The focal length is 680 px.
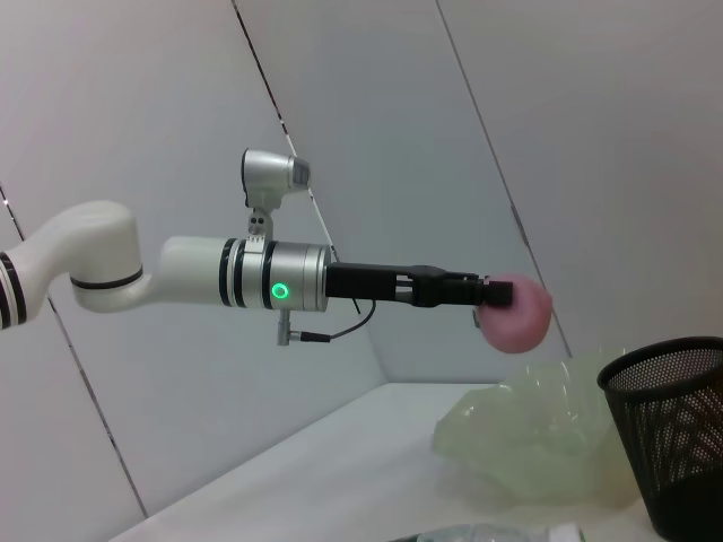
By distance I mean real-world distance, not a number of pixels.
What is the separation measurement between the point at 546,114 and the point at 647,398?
337 millimetres

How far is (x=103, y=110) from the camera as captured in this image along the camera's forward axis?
3.026 feet

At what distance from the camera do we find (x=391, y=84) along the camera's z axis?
0.82 m

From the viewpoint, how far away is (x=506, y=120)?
2.297ft

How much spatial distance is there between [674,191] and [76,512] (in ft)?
2.62

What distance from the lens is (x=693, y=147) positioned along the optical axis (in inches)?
21.99

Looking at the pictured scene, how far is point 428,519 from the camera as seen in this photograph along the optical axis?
58.9 centimetres

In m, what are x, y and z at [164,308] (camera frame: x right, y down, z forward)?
(-0.284, 0.050, 0.952)

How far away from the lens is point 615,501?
50.2 cm

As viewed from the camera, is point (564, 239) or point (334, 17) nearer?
point (564, 239)

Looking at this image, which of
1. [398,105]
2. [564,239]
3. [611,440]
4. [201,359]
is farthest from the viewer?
[201,359]

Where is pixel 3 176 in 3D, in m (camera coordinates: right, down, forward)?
(-0.456, -0.120, 0.863)

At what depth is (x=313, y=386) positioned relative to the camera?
105.0cm

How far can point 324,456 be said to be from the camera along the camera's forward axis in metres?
0.86

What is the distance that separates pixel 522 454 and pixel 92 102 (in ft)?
2.33

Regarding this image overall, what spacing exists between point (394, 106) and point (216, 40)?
336mm

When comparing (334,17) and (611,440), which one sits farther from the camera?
(334,17)

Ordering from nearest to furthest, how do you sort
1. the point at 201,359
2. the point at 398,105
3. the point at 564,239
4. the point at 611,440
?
the point at 611,440, the point at 564,239, the point at 398,105, the point at 201,359

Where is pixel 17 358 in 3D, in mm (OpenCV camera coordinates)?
(-442, 108, 868)

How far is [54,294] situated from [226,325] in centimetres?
22.9

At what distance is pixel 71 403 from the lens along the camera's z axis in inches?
35.28

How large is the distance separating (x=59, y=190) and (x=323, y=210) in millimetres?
368

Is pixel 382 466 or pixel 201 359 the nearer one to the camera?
pixel 382 466
